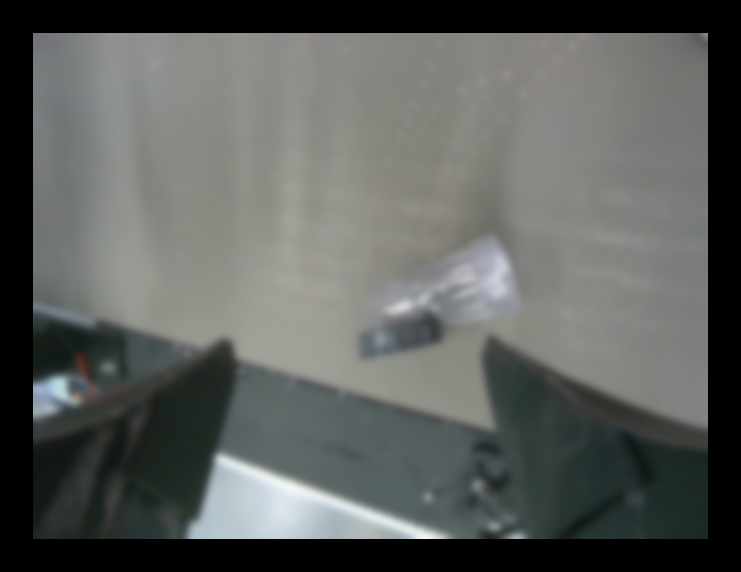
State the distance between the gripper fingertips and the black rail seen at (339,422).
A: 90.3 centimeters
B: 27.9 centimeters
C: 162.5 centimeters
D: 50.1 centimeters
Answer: B: 27.9 centimeters
